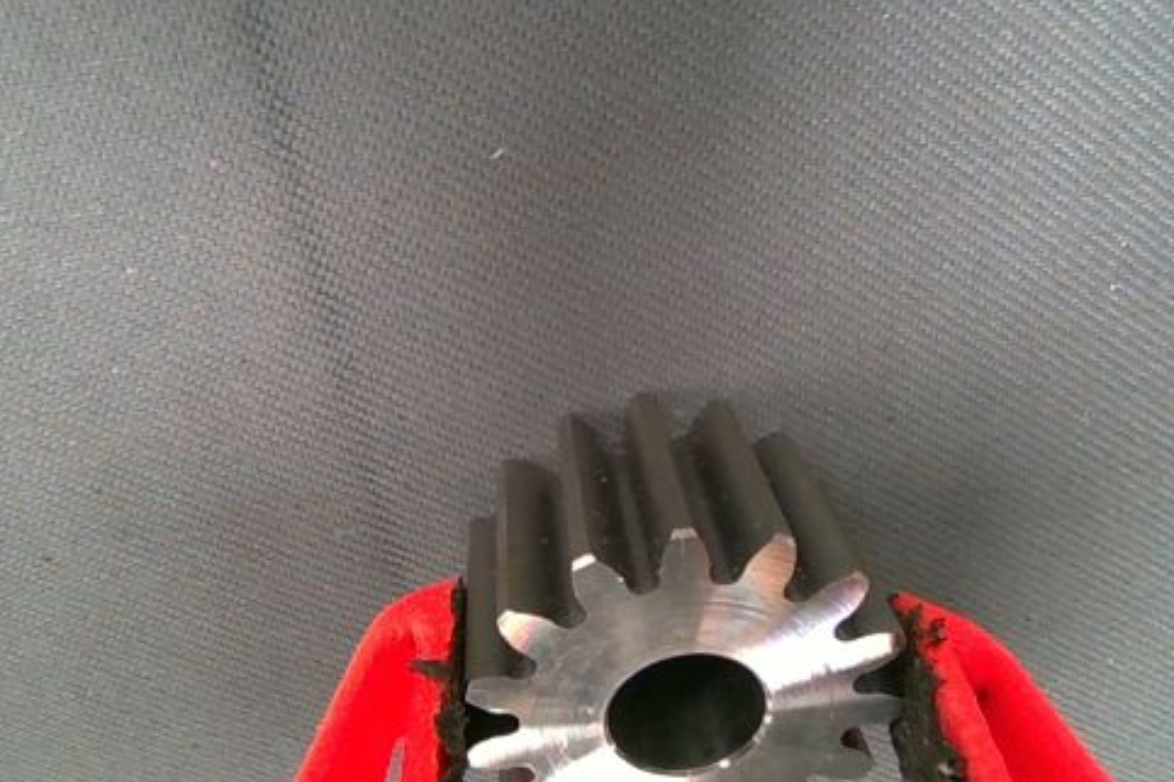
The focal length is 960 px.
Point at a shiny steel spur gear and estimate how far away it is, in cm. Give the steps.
Location: (678, 637)
Endpoints: (466, 630), (897, 630)
Apparent span = 897 - 466 = 431 px
True span ≈ 3.8 cm
Distance from the camera = focal length · true span / apparent span = 960 · 3.8 / 431 = 8.5 cm
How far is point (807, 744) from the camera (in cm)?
8.7
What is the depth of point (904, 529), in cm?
11.2
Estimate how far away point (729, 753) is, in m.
0.087
